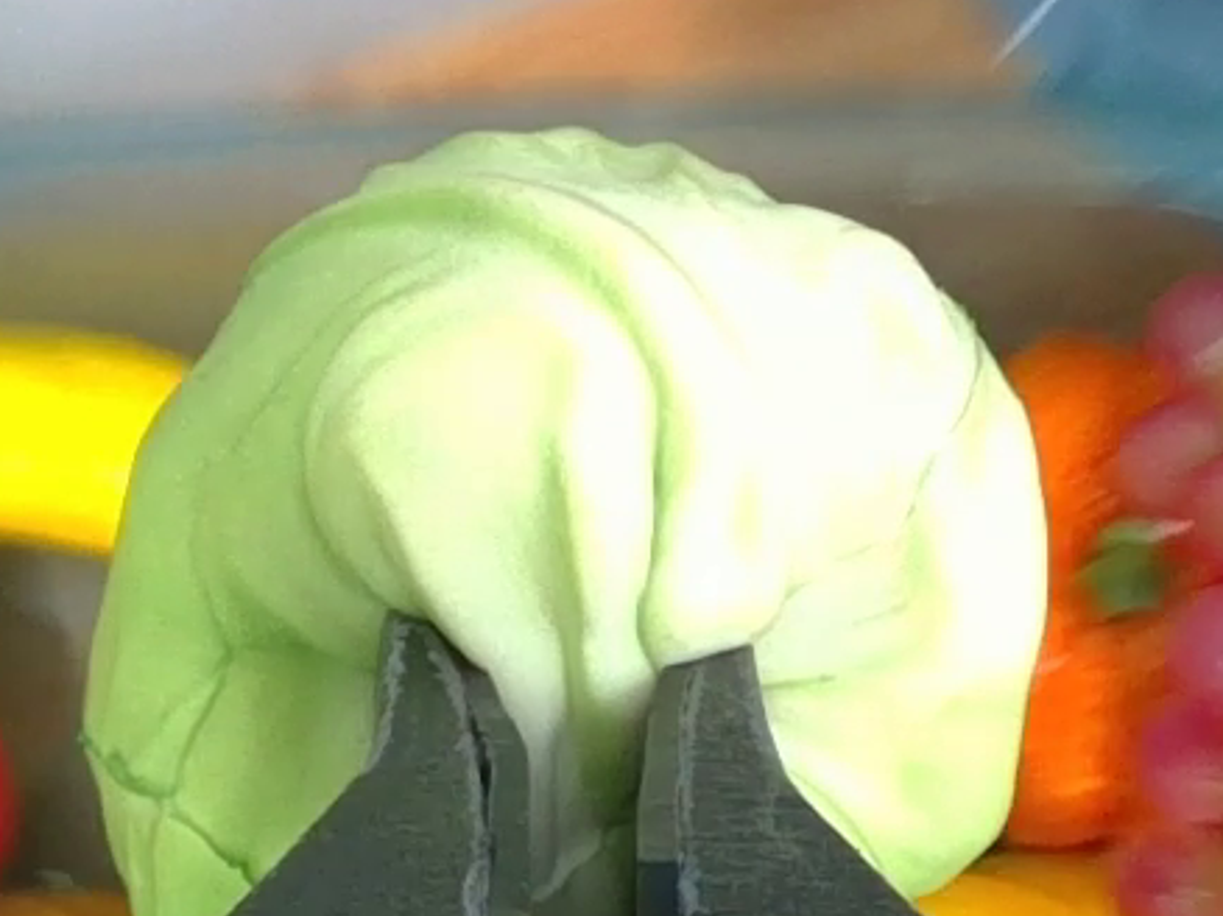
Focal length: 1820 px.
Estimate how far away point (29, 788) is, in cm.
32.4
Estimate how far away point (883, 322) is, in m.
0.140
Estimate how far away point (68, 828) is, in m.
0.323
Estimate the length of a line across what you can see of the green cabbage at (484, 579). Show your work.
True size ≈ 7.5 cm
Edge pixels: (163, 413), (993, 843)
Size in the image = √((993 - 163)² + (843 - 413)²) = 935 px
